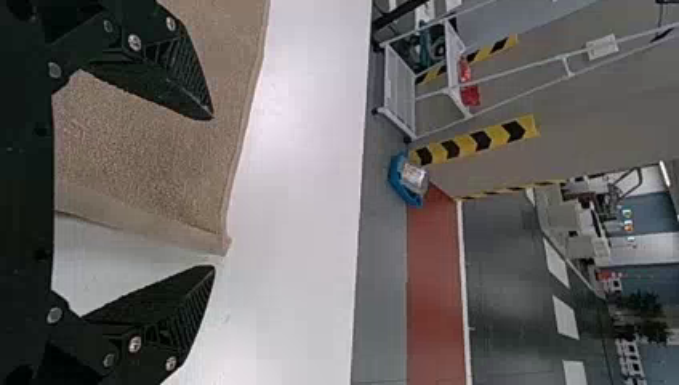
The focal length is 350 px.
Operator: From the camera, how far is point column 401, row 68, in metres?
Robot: 2.40
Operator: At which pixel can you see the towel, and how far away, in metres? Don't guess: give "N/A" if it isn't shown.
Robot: column 151, row 151, 0.25 meters
